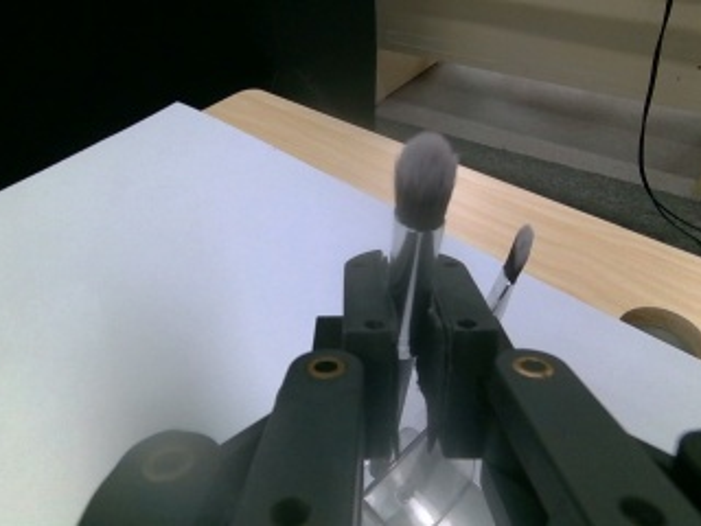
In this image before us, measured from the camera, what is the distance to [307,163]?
0.480 metres

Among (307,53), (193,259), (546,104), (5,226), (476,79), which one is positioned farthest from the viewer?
(476,79)

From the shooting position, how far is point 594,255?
0.344 m

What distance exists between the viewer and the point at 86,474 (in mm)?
256

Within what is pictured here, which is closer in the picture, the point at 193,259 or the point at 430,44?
the point at 193,259

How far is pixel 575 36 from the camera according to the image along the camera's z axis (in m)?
1.222

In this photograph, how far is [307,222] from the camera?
379 mm

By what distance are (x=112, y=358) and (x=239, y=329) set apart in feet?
0.273

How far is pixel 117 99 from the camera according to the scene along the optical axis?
837 mm

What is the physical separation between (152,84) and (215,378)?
0.756 m

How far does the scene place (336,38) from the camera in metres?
1.168

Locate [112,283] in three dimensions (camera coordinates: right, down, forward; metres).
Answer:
(-0.178, 0.016, 0.359)

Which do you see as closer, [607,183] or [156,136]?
[156,136]

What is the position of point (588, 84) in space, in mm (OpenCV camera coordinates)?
(646, -485, 1274)

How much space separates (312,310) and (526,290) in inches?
5.49

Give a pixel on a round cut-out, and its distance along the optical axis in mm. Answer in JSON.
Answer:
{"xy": [667, 329], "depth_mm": 293}

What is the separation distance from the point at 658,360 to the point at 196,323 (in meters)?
0.280

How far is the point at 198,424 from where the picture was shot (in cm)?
26.8
